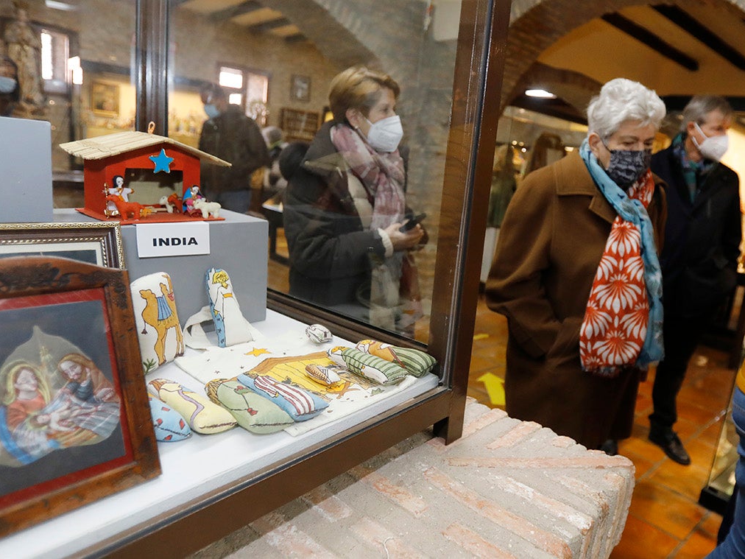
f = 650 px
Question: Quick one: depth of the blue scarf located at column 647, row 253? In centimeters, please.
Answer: The blue scarf located at column 647, row 253 sits about 166.9 cm away.

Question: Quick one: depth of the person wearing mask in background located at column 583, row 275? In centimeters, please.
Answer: The person wearing mask in background located at column 583, row 275 sits about 163.7 cm away.

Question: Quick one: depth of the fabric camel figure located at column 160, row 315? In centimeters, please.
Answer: The fabric camel figure located at column 160, row 315 sits about 97.9 cm away.

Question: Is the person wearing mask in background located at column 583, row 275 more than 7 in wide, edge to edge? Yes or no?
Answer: Yes

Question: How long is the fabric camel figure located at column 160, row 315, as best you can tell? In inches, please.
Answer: Best guess, 5.2 in.

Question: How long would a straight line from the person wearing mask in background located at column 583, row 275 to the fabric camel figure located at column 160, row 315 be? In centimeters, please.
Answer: Best guess: 100.2 cm.

